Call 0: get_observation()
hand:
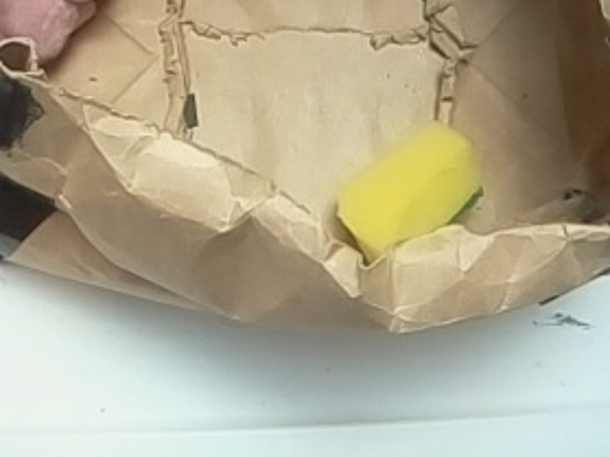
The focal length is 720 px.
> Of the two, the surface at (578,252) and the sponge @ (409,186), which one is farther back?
the sponge @ (409,186)
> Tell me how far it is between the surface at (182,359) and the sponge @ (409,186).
10.6 centimetres
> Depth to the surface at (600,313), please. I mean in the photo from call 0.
29.7 centimetres
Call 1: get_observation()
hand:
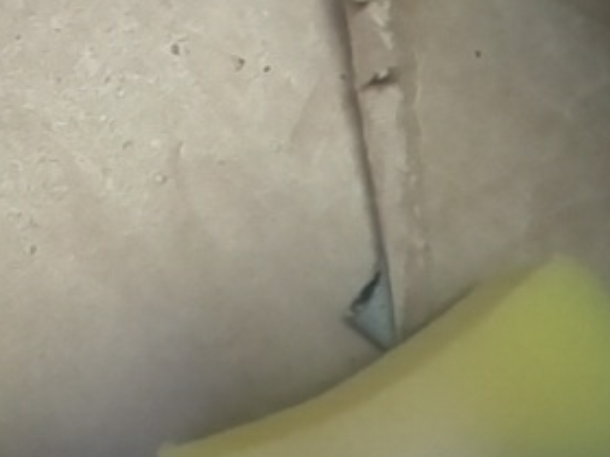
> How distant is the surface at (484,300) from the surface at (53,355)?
5.4 centimetres
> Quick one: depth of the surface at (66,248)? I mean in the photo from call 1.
8.8 centimetres
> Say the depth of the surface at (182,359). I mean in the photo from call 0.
27.3 centimetres
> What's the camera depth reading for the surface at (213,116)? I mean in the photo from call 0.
29.9 centimetres
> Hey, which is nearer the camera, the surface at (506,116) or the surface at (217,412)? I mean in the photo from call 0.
the surface at (217,412)
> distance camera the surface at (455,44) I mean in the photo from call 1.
9.7 centimetres
